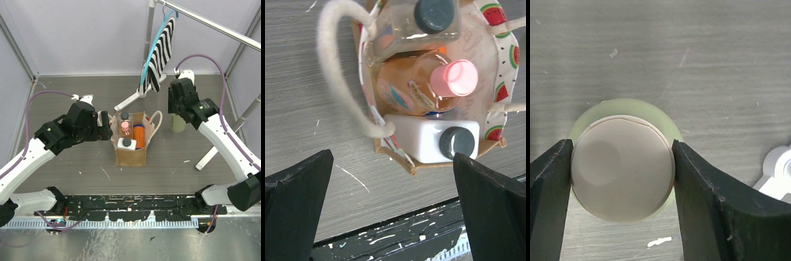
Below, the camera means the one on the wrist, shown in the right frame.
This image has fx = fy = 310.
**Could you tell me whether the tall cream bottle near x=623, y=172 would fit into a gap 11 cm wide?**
yes

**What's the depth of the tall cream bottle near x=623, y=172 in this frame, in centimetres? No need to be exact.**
Approximately 13 cm.

